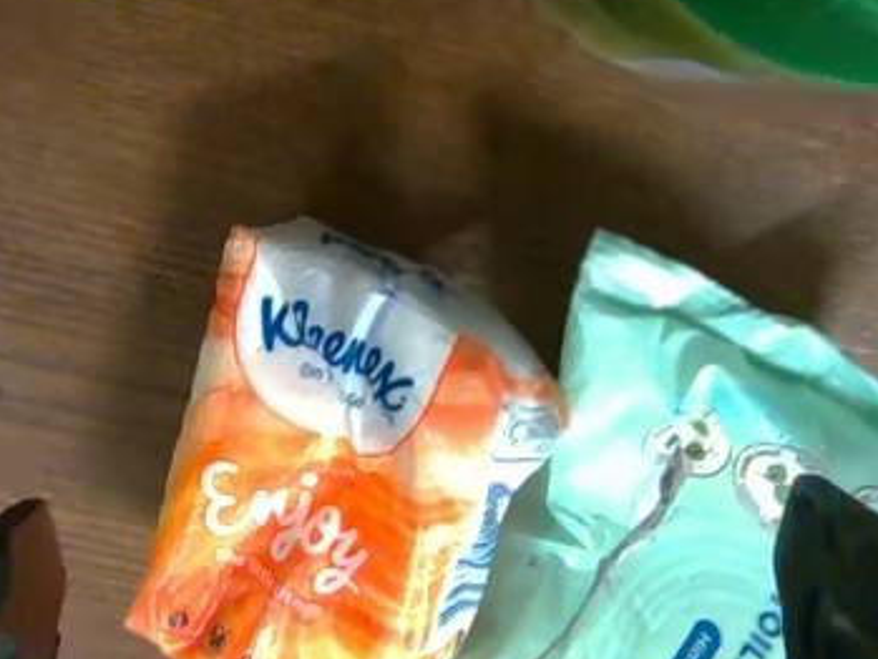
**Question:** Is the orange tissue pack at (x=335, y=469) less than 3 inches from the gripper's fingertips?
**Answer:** yes

